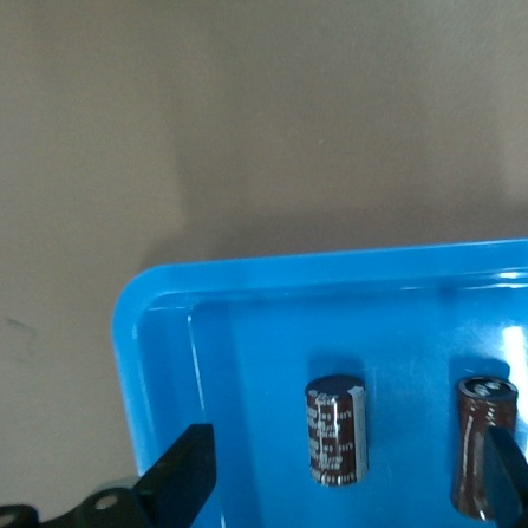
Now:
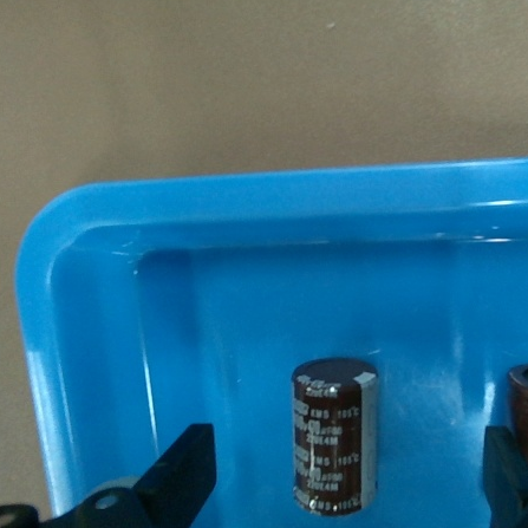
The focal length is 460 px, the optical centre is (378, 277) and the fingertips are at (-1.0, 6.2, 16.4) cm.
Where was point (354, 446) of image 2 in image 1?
[349, 438]
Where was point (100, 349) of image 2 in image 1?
[168, 373]
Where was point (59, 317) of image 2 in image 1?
[142, 354]
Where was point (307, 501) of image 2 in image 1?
[319, 476]
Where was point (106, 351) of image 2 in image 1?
[172, 374]
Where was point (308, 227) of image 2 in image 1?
[313, 288]
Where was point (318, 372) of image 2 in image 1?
[323, 387]
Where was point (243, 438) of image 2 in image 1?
[272, 433]
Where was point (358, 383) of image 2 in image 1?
[350, 394]
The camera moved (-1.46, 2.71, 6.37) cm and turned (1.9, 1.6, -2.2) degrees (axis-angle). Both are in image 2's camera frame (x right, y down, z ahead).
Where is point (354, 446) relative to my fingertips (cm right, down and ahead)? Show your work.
Same point in image 1: (349, 438)
Lens distortion: small
Without the rotation = (349, 438) rotated by (-1.9, -1.6, 2.2) degrees = (329, 454)
Parallax in x = 329 − 354 = -25 px
Pixels from centre = 329 − 378 = -49 px
Depth = (focal length × move right − pixels from centre × move ahead) / parallax = (460 × (-1.46) − (-49) × 6.37) / (-25) = (-671.6 − (-312.13)) / (-25) = -359.47 / (-25) = 14.4 cm
Right of the camera = (x − centre x) × depth / focal length = (354 − 378) × 14.4 / 460 = -0.8 cm
Down from the camera = (y − centre y) × depth / focal length = (446 − 277) × 14.4 / 460 = 5.3 cm
From the fingertips = (right, down, depth) − fingertips = (-0.8, 5.3, 14.4) − (-1.0, 6.2, 16.4) = (0.2, -0.9, -2.0) cm
If I closed now, would that point be between the fingertips? maybe
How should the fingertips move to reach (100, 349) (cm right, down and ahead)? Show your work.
Same point in image 1: (168, 373)
Lens distortion: small
Without the rotation = (168, 373) rotated by (-1.9, -1.6, 2.2) degrees = (147, 382)
Parallax in x = 147 − 100 = 47 px
Pixels from centre = 147 − 378 = -231 px
Depth = (focal length × move right − pixels from centre × move ahead) / parallax = (460 × (-1.46) − (-231) × 6.37) / 47 = (-671.6 − (-1471.47)) / 47 = 799.87 / 47 = 17.0 cm
Right of the camera = (x − centre x) × depth / focal length = (100 − 378) × 17.0 / 460 = -10.3 cm
Down from the camera = (y − centre y) × depth / focal length = (349 − 277) × 17.0 / 460 = 2.7 cm
From the fingertips = (right, down, depth) − fingertips = (-10.3, 2.7, 17.0) − (-1.0, 6.2, 16.4) = (-9.3, -3.5, 0.6) cm
If I closed now, would that point be between the fingertips? no
